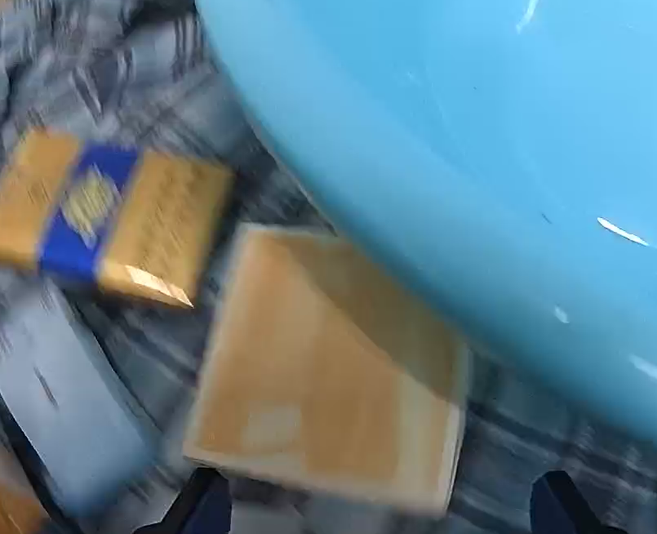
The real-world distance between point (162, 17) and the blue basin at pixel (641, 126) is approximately 22 centimetres.
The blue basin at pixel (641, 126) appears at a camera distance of 17 centimetres.
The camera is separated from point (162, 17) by 21 centimetres.
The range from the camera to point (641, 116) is 17 centimetres.
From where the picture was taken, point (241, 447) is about 12 centimetres away.
